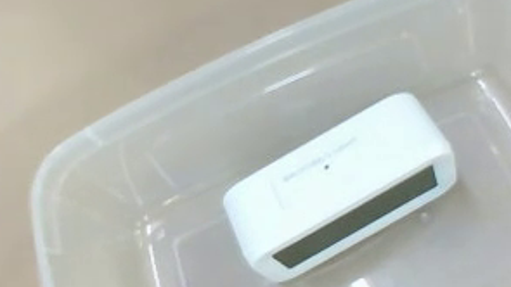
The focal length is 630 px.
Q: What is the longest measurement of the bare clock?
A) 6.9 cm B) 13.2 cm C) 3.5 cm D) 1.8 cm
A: B
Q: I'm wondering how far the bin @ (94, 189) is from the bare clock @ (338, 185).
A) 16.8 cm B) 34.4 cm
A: A
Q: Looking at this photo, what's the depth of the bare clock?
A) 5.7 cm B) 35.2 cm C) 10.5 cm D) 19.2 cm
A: B
